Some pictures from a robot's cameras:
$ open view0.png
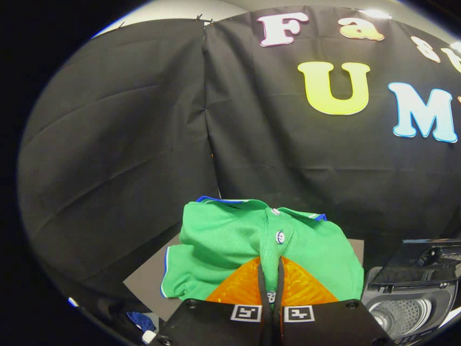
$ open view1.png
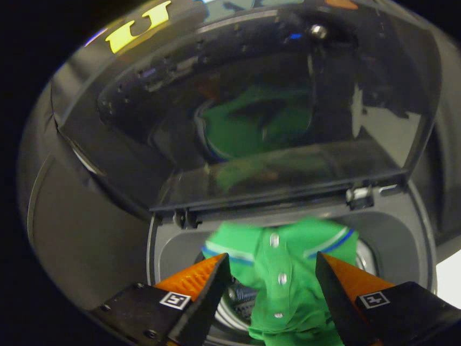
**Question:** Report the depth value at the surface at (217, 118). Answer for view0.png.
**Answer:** The depth of the surface at (217, 118) is 0.835 metres.

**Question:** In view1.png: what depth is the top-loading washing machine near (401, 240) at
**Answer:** The camera sees the top-loading washing machine near (401, 240) at a depth of 0.117 metres.

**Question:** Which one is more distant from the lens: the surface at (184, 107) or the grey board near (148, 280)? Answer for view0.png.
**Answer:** Depth comparison of the surface at (184, 107) and the grey board near (148, 280): the farther is the surface at (184, 107).

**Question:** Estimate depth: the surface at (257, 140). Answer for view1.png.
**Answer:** Looking through the camera, the surface at (257, 140) is about 0.148 metres away.

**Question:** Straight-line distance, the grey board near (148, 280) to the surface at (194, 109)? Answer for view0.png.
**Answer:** Between the grey board near (148, 280) and the surface at (194, 109), the distance is 0.794 metres.

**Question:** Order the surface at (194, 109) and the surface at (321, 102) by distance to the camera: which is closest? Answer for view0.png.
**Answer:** Out of the surface at (194, 109) and the surface at (321, 102), closest to the camera is the surface at (321, 102).

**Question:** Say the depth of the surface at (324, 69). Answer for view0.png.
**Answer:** The surface at (324, 69) lies at roughly 0.575 metres from the camera.

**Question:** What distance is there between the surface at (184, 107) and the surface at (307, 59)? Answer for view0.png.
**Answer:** The estimated distance from the surface at (307, 59) to the surface at (184, 107) is 0.618 metres.

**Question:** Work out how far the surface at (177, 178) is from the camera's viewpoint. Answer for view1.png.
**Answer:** The image puts the surface at (177, 178) at a depth of 0.209 metres.

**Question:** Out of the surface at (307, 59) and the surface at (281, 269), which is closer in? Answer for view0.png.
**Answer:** Of the surface at (307, 59) and the surface at (281, 269), the lower depth value goes to the surface at (281, 269).

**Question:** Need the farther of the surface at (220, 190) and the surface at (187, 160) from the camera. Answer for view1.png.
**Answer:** Of the pair the surface at (220, 190) and the surface at (187, 160), the one farther out is the surface at (220, 190).

